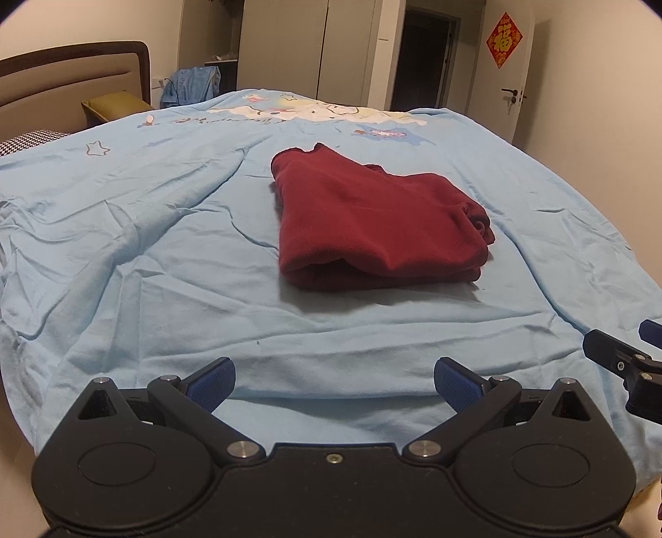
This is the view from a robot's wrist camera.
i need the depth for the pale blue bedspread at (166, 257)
25.6 centimeters
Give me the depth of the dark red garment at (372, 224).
29.1 centimeters
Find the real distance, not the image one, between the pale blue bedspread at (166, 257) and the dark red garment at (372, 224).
19.9 centimeters
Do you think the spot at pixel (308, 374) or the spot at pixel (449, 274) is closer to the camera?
the spot at pixel (308, 374)
